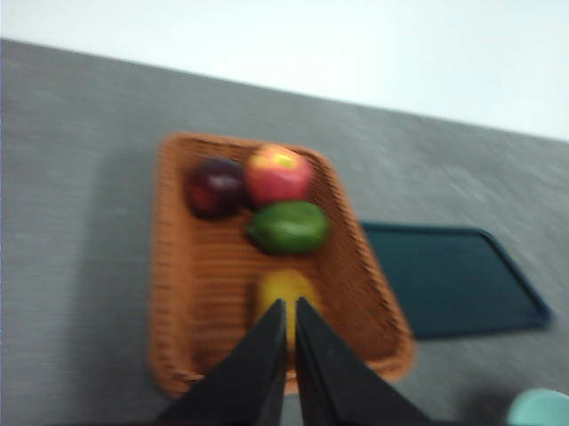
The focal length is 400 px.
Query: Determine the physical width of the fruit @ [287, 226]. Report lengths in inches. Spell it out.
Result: two inches
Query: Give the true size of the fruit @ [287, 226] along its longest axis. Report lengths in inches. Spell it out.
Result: three inches
